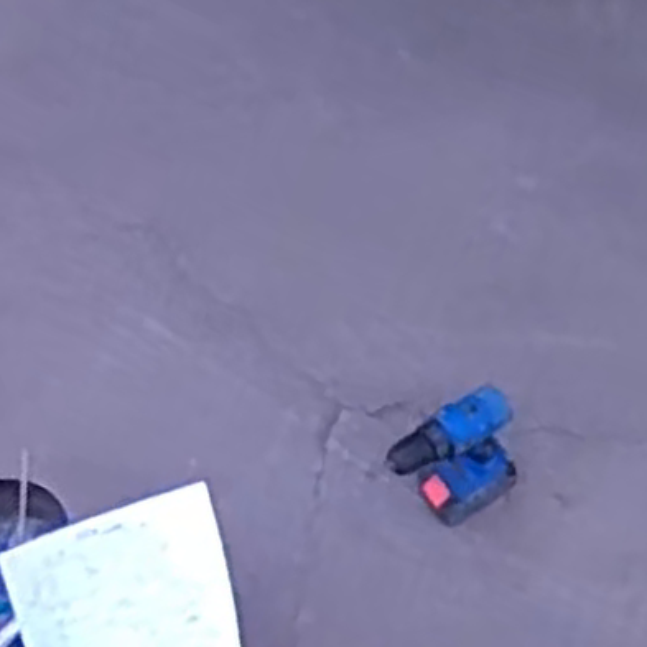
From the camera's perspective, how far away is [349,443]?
164.1 centimetres

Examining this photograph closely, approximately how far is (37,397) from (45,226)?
1.003ft

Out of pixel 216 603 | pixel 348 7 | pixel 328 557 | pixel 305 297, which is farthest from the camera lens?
pixel 348 7

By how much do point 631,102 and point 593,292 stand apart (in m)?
0.419

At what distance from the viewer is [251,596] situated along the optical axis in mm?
1560

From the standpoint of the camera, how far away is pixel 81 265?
1.875m

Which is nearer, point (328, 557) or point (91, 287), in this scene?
point (328, 557)

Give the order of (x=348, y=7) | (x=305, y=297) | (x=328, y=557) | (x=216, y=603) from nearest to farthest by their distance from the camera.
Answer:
(x=216, y=603) → (x=328, y=557) → (x=305, y=297) → (x=348, y=7)

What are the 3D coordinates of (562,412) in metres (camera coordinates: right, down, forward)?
(0.345, 0.129, 1.677)

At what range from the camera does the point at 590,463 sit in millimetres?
1610

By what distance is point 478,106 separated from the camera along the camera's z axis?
1.999 meters

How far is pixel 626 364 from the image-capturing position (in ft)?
5.692

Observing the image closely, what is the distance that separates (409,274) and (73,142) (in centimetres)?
61.5

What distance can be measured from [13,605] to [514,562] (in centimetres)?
63.2

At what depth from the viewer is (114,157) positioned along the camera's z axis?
6.456 ft

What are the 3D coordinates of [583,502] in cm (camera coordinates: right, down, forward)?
(35.2, 24.3, 157.0)

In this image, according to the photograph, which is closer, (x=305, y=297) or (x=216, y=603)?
(x=216, y=603)

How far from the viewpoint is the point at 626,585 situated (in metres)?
1.510

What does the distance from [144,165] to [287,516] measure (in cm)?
67.8

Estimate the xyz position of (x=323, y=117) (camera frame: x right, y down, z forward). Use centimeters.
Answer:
(0.1, -34.9, 198.0)

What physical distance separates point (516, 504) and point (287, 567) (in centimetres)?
31.4

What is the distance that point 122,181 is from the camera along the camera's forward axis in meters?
1.945

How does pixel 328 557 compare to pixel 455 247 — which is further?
pixel 455 247
